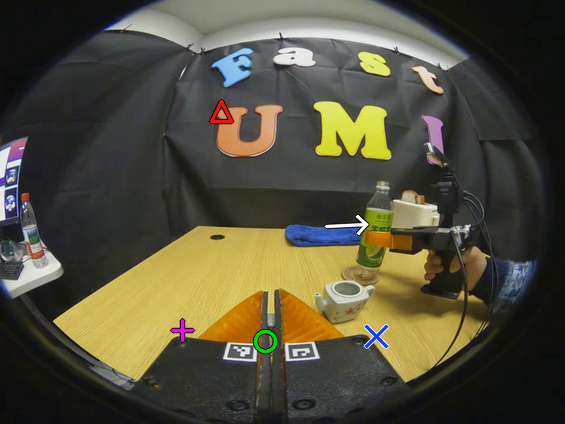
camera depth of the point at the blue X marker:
18 cm.
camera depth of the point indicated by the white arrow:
34 cm.
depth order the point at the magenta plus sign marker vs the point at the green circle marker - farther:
The point at the magenta plus sign marker.
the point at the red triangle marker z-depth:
73 cm.
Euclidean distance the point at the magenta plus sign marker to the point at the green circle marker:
20 cm.
